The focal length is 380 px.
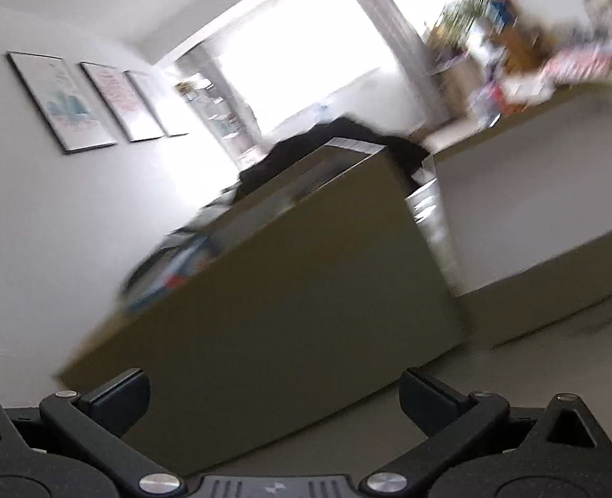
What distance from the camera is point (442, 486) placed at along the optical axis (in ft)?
0.17

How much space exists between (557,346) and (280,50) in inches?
187.42

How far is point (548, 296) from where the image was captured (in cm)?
16.7

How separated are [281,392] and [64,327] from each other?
1121 mm

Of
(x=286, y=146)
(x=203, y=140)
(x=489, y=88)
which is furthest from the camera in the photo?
(x=203, y=140)

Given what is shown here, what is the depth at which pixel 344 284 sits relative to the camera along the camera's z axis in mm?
195

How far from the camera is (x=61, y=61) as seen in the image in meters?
1.79

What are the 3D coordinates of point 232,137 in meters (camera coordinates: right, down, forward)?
(-0.809, -1.267, 4.219)

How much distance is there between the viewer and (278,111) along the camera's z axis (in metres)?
4.49

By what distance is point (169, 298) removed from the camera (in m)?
0.20

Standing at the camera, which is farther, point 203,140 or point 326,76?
point 326,76

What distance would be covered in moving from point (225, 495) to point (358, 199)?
150 millimetres

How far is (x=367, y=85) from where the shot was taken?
14.099 feet

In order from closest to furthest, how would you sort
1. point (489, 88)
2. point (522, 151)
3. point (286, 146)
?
point (522, 151) → point (286, 146) → point (489, 88)

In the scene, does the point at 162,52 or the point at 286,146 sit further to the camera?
the point at 162,52

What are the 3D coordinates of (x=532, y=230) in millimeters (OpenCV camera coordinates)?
(161, -16, 242)

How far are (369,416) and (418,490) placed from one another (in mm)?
155

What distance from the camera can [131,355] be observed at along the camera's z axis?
207 millimetres

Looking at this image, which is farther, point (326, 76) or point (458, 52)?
point (326, 76)

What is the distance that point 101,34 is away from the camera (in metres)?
2.63

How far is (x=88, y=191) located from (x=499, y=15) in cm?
310.2

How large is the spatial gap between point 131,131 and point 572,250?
98.31 inches

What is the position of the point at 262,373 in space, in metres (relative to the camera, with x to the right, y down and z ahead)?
(-0.024, 0.070, 0.211)
